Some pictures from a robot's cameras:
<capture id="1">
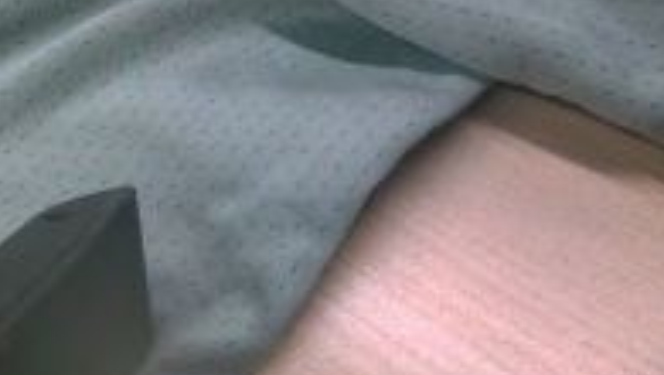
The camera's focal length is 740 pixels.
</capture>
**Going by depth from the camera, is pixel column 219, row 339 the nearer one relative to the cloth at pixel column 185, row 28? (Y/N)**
Y

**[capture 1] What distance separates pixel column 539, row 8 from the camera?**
0.129 metres

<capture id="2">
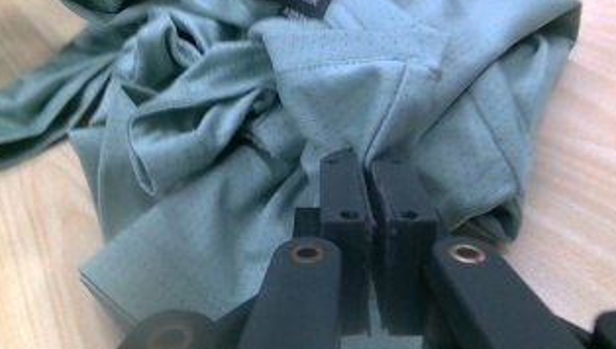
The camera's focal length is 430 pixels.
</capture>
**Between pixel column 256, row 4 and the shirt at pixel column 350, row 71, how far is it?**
0.083 metres

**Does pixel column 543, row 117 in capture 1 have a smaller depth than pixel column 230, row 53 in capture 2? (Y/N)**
Y

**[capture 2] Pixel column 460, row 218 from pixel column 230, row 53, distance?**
0.098 metres

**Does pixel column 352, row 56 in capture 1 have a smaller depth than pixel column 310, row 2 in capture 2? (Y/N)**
Y

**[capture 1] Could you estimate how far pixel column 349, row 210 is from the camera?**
0.108 metres

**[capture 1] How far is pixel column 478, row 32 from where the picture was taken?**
0.119 metres

